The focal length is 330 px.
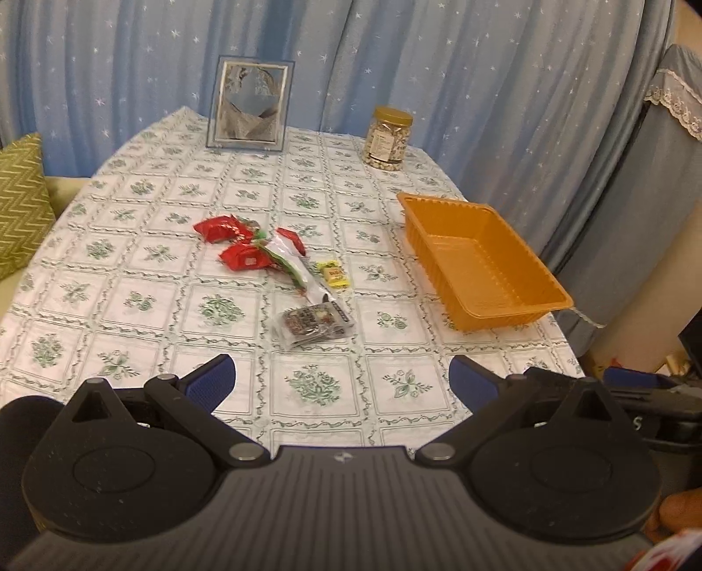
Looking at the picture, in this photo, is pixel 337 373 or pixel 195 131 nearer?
pixel 337 373

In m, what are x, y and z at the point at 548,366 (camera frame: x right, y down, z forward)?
(0.292, 0.125, 0.388)

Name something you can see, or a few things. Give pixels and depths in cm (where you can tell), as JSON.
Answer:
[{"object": "small yellow candy", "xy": [332, 273], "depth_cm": 42.7}, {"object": "green zigzag cushion", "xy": [19, 201]}, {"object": "empty orange plastic tray", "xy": [483, 259], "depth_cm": 56.0}, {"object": "long clear-and-white wrapper", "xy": [293, 263]}]

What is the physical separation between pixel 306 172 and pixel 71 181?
0.84m

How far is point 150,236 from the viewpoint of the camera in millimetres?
416

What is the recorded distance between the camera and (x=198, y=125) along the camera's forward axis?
0.77 metres

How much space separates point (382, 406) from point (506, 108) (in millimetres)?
1076

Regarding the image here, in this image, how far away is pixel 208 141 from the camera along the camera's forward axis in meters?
0.64

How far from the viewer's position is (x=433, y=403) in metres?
0.32

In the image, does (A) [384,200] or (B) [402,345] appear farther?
(A) [384,200]

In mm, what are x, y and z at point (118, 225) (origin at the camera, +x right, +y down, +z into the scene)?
(-345, -81, 417)

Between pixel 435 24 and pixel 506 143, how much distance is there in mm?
478

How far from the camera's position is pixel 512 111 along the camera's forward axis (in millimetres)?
910

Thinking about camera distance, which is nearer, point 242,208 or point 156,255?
point 156,255

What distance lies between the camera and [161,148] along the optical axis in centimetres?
62.1

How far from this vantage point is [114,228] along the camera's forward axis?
0.41m

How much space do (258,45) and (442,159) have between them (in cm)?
74.3

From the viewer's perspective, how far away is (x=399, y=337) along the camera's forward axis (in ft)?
1.25
